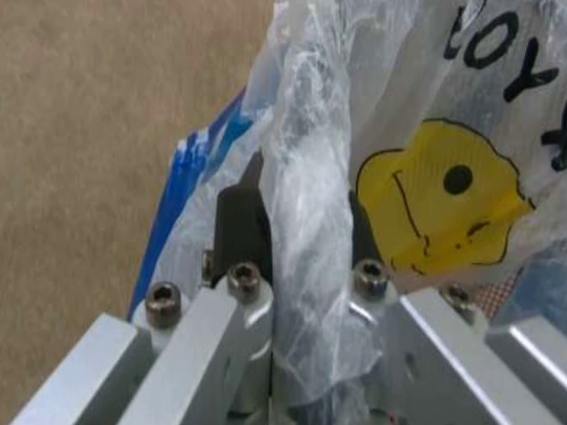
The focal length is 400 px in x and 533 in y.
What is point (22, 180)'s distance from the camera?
1.367 feet

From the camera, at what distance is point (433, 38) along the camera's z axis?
0.561 feet

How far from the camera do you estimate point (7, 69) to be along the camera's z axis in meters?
0.45

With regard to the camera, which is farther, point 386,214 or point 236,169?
point 386,214

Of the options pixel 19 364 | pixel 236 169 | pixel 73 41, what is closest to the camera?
pixel 236 169

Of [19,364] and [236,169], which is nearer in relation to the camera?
[236,169]

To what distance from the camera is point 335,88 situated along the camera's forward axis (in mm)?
110

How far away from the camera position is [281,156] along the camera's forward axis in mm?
106

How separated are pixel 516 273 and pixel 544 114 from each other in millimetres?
68

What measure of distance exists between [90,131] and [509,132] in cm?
43.2

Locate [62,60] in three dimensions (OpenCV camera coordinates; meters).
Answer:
(-0.279, -0.143, 0.479)

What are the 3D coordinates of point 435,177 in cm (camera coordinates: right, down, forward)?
(8.1, -1.4, 22.5)

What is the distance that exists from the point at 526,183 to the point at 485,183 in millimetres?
17

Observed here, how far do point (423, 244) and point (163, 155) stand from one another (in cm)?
34.4

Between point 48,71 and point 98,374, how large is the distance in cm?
49.8

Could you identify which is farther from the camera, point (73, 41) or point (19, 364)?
point (73, 41)

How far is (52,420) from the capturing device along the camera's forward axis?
60 mm

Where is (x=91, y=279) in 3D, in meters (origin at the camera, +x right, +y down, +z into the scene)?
(-0.205, 0.054, 0.415)

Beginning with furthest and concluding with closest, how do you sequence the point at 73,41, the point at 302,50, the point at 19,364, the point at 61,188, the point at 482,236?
1. the point at 73,41
2. the point at 61,188
3. the point at 19,364
4. the point at 482,236
5. the point at 302,50

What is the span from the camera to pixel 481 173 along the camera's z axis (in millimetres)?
217

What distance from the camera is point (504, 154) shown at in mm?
209

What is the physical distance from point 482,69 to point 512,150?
0.04m

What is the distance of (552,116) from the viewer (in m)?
0.19
